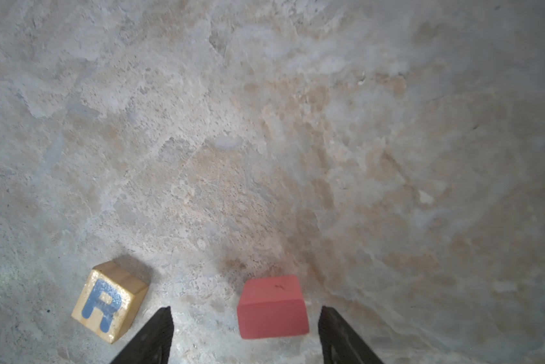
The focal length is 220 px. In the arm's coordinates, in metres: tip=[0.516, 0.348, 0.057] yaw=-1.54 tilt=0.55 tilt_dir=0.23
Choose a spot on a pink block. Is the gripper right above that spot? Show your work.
Pink block: pixel (272, 307)
Going straight down, the gripper lands at: (242, 318)
Offset right in the image: about 0.013 m
Offset up in the image: about 0.006 m
Image right, in the arm's axes = (cos(yaw), sin(yaw)) = (cos(-1.54), sin(-1.54)) = (0.031, -1.000)
Image up, in the arm's axes = (-sin(yaw), cos(yaw)) = (1.000, 0.031)
Move = offset right * image right + offset up * image up = 0.013 * (0.031, -1.000) + 0.006 * (1.000, 0.031) = (0.006, -0.013) m
Target = tip + move = (0.516, 0.348) + (0.006, -0.013) = (0.522, 0.335) m
Length of the move = sqrt(0.006^2 + (-0.013)^2) = 0.014 m
Lined up (within 0.02 m)? 0.014 < 0.02, so yes
